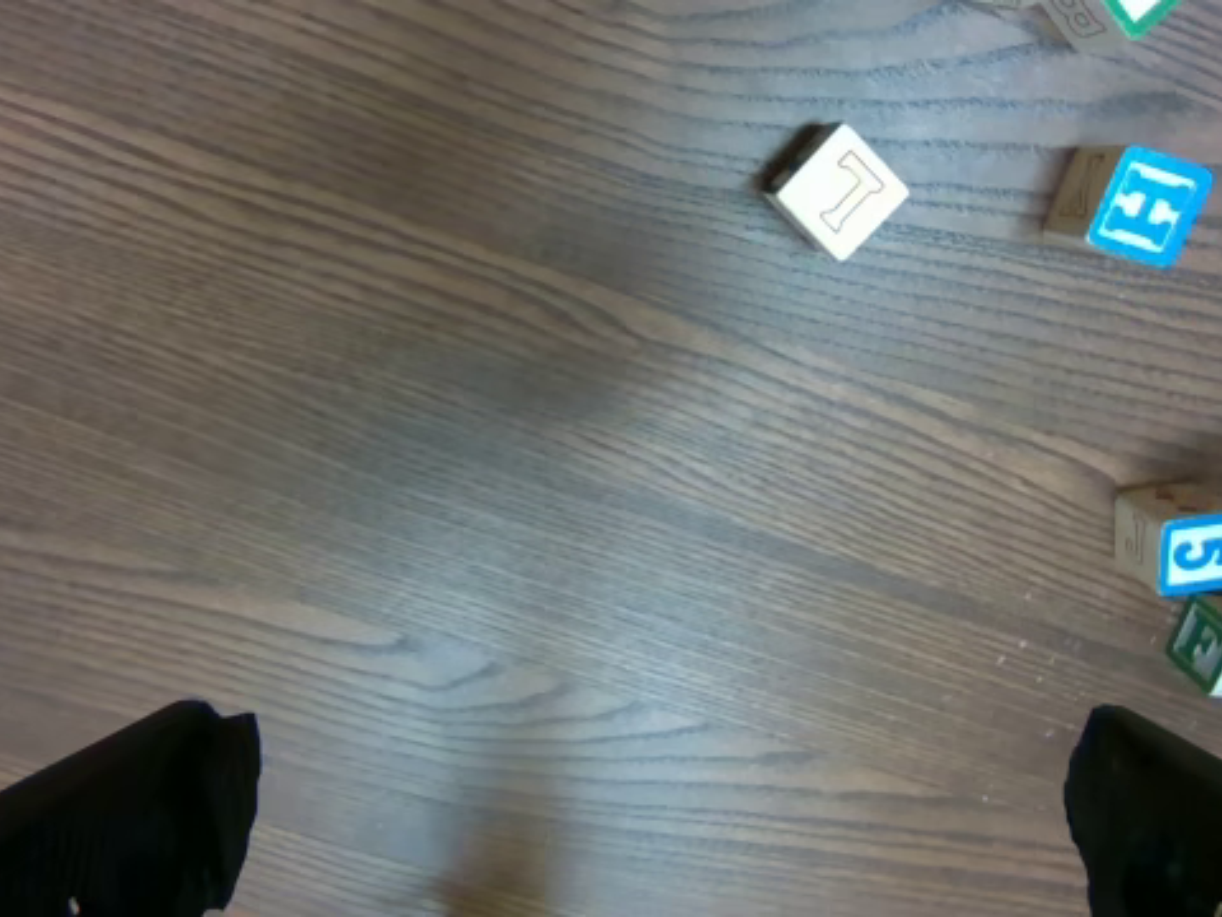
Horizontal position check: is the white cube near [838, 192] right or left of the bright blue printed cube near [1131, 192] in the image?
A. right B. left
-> B
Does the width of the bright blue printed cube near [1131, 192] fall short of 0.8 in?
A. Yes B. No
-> B
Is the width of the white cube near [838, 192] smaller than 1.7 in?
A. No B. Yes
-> B
